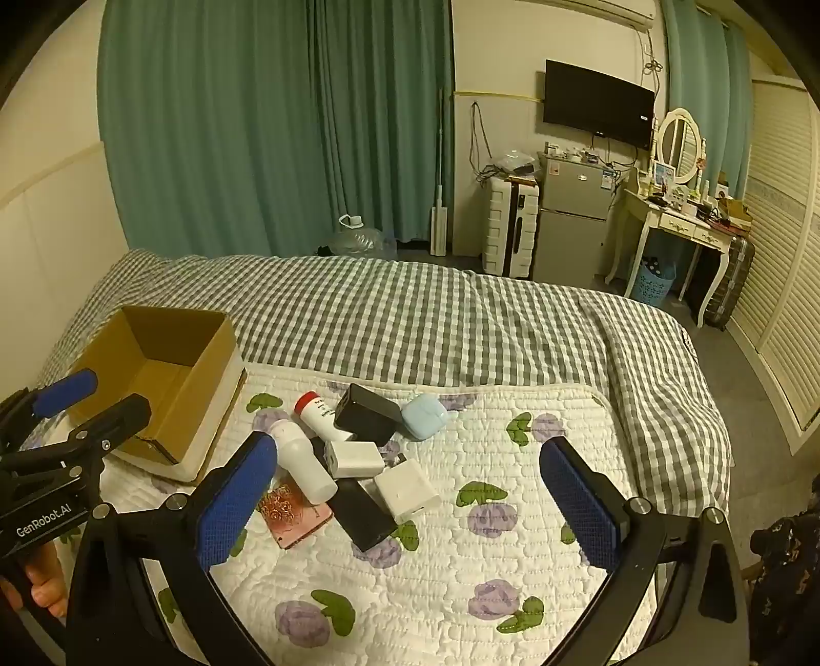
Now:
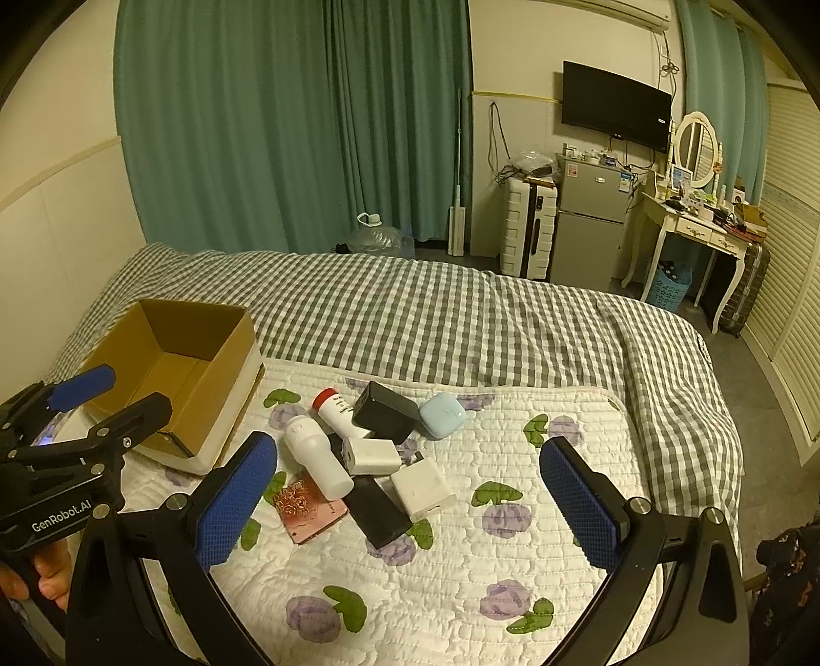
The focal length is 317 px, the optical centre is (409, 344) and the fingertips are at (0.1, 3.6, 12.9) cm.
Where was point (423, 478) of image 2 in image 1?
[407, 479]
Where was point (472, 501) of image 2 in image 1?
[457, 501]
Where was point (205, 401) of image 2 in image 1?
[187, 408]
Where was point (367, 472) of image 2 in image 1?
[350, 474]
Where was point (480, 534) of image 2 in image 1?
[466, 534]
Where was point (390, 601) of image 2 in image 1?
[378, 603]
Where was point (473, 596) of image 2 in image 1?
[462, 597]
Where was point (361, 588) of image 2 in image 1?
[349, 592]
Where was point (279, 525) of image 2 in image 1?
[265, 530]
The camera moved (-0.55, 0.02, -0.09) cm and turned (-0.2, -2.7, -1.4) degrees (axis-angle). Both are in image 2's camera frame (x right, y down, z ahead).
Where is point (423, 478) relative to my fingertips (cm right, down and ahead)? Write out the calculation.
In image 1: (407, 479)
Lens distortion: small
Corrected for the turn = (407, 479) rotated by (0.2, 2.7, 1.4) degrees = (419, 478)
Parallax in x = 419 − 423 = -4 px, too small to triangulate
Depth ≈ 28.7 cm
Right of the camera ≈ 1.4 cm
Down from the camera ≈ 13.0 cm
From the fingertips = (right, down, depth) − fingertips = (1.4, 13.0, 28.7) − (0.1, 3.6, 12.9) = (1.3, 9.4, 15.8) cm
Is that point where the fingertips would close? no
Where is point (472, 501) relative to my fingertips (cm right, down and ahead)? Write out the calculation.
In image 1: (457, 501)
Lens distortion: too large to triangulate
Depth ≈ 28.4 cm
Right of the camera ≈ 6.3 cm
Down from the camera ≈ 15.7 cm
From the fingertips = (right, down, depth) − fingertips = (6.3, 15.7, 28.4) − (0.1, 3.6, 12.9) = (6.2, 12.1, 15.5) cm
Is that point where the fingertips would close? no
